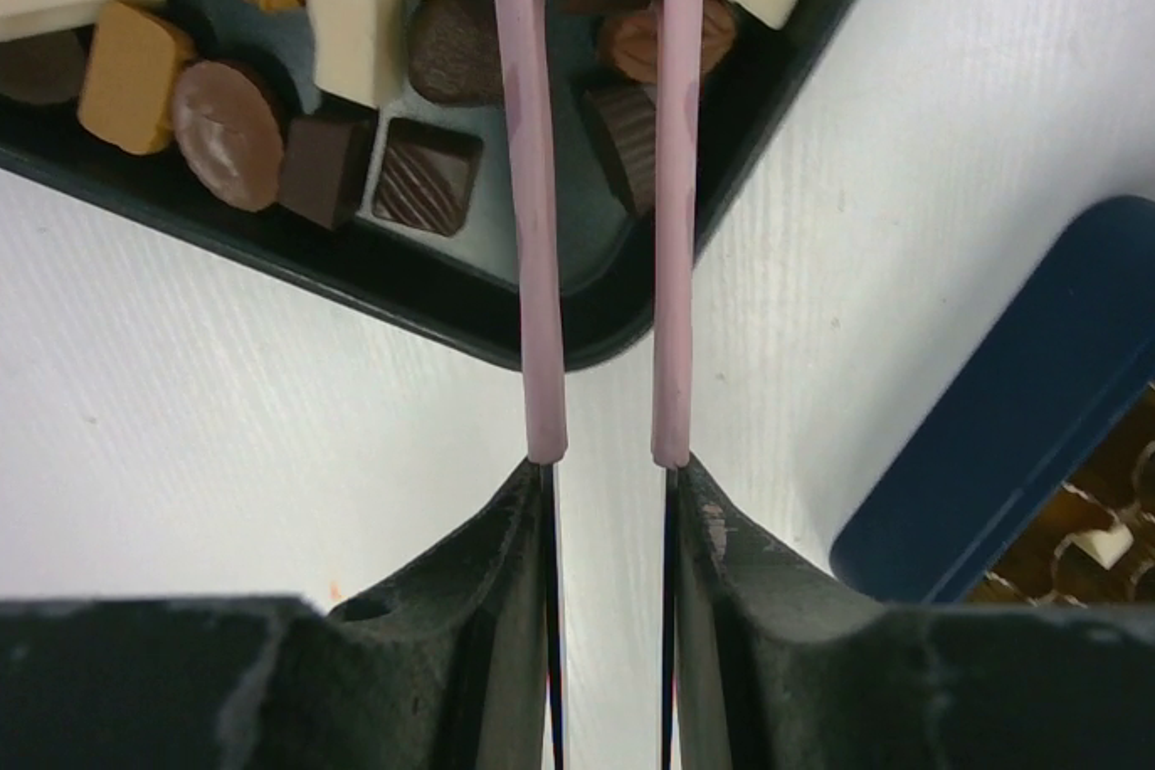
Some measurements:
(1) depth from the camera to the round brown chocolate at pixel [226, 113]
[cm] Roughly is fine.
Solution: That's 18 centimetres.
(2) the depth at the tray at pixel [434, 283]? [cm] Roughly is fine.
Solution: The camera is 21 centimetres from the tray at pixel [434, 283].
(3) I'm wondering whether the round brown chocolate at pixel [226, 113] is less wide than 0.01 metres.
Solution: no
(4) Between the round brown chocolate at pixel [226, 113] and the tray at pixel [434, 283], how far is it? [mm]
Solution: roughly 67 millimetres
